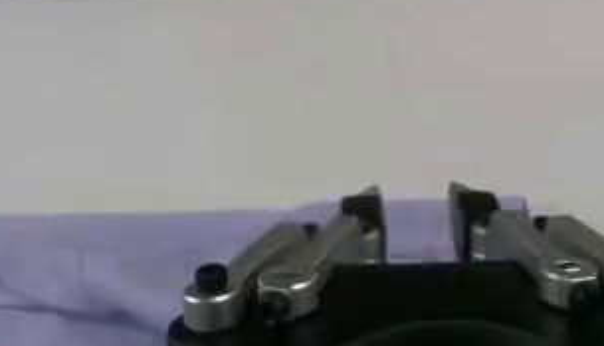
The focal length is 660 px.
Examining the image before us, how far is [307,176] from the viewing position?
0.384m

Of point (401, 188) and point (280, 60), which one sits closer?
point (401, 188)

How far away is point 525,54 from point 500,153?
4.57 inches

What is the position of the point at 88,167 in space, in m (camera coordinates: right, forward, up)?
(-0.126, 0.431, 0.005)

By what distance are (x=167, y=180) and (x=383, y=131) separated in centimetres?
13.0

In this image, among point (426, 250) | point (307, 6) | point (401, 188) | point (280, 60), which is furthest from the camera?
point (307, 6)

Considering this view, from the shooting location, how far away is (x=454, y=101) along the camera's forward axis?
0.415 metres

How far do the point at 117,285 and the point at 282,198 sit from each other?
0.297ft

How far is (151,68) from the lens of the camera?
0.520m

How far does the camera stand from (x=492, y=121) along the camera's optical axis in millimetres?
393

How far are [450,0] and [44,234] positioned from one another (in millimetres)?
342

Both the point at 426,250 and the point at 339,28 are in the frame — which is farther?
the point at 339,28

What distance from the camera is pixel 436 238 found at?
12.86 inches

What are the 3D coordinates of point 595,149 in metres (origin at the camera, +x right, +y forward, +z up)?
(0.168, 0.355, 0.012)

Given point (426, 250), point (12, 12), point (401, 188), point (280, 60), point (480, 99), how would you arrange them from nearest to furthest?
point (426, 250)
point (401, 188)
point (480, 99)
point (280, 60)
point (12, 12)

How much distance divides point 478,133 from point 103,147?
236 millimetres

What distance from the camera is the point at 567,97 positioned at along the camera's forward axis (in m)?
0.397

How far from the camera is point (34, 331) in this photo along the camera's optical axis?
33.4 cm

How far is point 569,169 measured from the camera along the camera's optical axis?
0.346 metres

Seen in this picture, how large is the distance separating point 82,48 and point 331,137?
0.858 feet

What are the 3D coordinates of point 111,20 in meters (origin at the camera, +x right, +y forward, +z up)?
(-0.162, 0.602, 0.134)

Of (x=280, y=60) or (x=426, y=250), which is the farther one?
(x=280, y=60)

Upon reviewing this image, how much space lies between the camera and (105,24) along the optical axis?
596 mm
